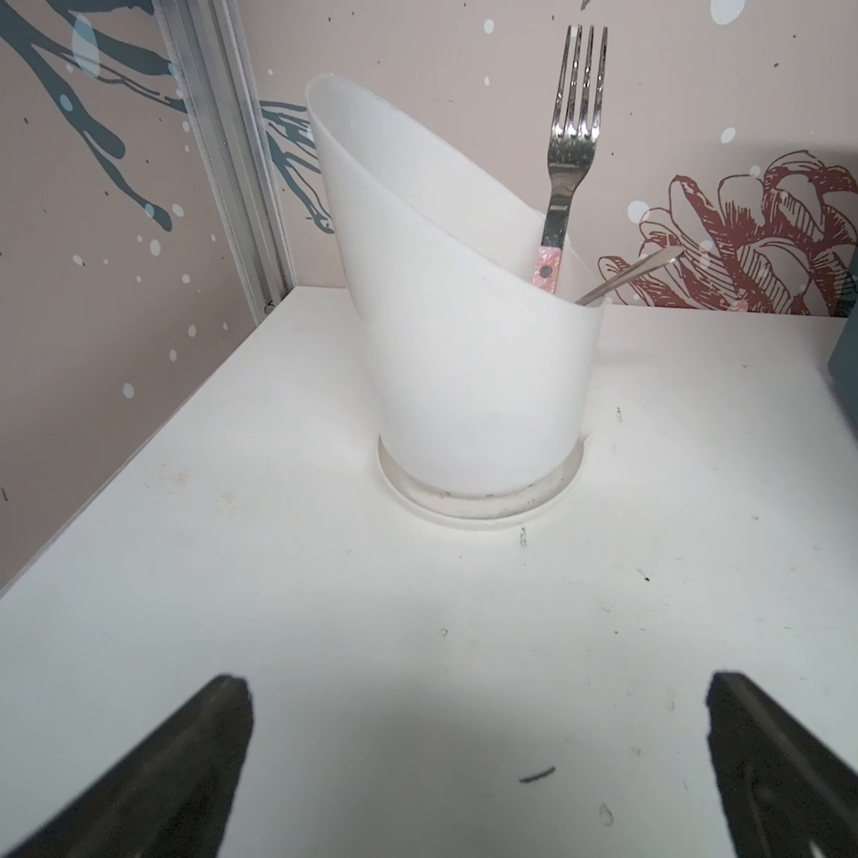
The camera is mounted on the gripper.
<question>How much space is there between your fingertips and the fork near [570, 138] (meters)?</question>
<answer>Around 0.231 m.</answer>
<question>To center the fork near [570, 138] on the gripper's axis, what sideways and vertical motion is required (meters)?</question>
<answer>0.045 m to the right, then 0.096 m up.</answer>
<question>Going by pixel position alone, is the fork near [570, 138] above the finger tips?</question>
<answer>Yes.</answer>
